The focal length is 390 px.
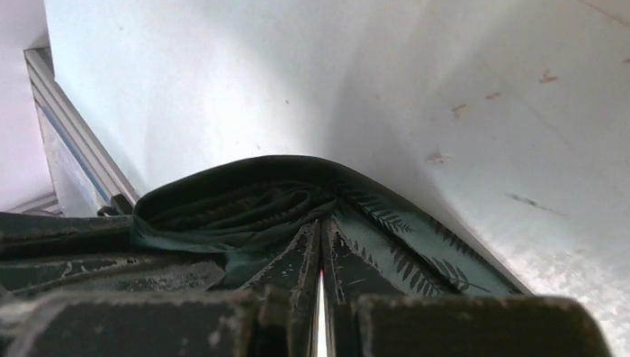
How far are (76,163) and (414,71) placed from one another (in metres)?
0.453

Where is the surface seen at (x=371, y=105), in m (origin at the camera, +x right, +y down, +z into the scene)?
(0.021, -0.027, 0.145)

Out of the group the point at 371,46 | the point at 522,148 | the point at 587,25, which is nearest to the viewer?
the point at 587,25

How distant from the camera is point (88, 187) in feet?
1.504

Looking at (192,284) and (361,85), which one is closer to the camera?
(192,284)

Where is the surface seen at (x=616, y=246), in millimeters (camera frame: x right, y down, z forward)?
(84, 19, 106)

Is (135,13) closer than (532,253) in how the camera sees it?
No

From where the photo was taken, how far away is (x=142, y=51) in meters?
0.254

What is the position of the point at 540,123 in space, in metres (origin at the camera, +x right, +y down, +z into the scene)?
(0.064, -0.016, 0.108)

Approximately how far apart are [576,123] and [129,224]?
132mm

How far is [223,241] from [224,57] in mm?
109

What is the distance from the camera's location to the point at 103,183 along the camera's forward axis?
418 millimetres

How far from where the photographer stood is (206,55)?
8.11 inches

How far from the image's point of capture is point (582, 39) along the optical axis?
0.308ft

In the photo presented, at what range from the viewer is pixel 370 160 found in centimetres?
15.5

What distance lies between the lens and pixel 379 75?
138mm

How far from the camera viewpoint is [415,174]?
14.3cm

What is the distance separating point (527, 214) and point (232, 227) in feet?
0.310

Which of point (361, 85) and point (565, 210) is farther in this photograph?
point (361, 85)

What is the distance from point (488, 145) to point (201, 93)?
0.534ft

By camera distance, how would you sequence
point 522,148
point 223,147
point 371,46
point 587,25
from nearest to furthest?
point 587,25, point 522,148, point 371,46, point 223,147

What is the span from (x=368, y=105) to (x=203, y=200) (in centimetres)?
6.9

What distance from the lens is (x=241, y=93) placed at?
7.74 inches
